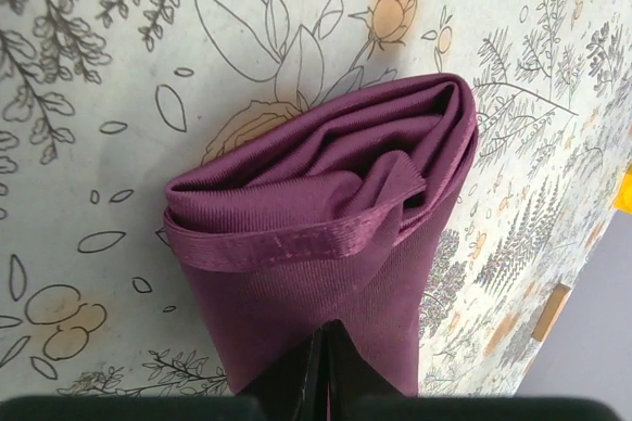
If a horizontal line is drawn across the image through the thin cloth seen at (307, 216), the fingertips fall below it.
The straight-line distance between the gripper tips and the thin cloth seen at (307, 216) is 1.8 inches.
